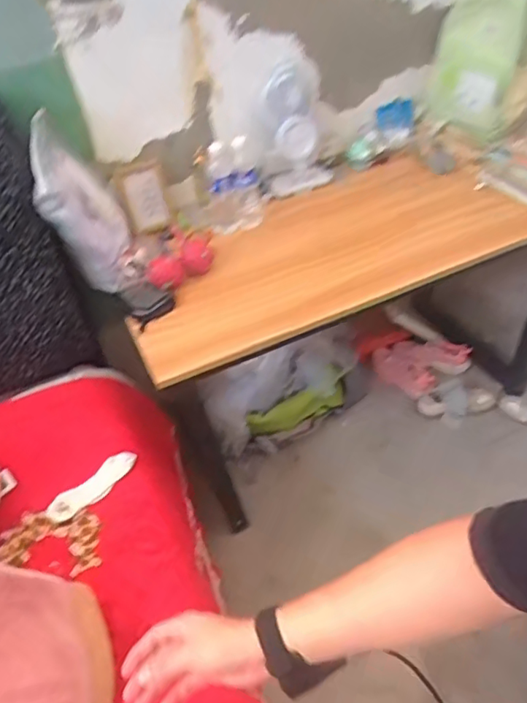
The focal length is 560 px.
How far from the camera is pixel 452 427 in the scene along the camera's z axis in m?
1.900

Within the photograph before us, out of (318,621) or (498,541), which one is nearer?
(498,541)

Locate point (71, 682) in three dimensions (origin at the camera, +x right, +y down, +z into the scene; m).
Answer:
(-0.249, 0.428, 0.721)

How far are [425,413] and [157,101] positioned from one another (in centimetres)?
129.0

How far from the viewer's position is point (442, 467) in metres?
1.830

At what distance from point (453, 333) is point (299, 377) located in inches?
25.92

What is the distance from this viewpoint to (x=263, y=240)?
1577 mm

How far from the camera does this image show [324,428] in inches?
73.27

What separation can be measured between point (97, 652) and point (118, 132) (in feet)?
3.629

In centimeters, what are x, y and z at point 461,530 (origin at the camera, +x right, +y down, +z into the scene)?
(16.7, 15.0, 47.0)

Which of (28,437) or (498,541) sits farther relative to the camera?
(28,437)

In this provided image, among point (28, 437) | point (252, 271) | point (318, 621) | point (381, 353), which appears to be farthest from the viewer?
point (381, 353)

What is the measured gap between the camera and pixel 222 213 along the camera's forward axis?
1.471 meters

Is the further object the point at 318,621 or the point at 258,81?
the point at 258,81

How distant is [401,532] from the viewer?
1.655 metres

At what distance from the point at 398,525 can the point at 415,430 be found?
14.36 inches

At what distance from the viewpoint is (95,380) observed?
132.7 cm

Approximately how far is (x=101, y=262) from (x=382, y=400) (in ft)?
3.806

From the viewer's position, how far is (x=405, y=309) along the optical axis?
2.000m

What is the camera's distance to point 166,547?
108.9 centimetres

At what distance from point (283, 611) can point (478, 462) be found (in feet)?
4.878

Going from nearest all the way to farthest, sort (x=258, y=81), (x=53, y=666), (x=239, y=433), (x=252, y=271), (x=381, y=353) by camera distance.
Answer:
(x=53, y=666) → (x=258, y=81) → (x=252, y=271) → (x=239, y=433) → (x=381, y=353)

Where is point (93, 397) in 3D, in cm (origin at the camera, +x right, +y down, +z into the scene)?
(-39.4, 10.7, 129.3)
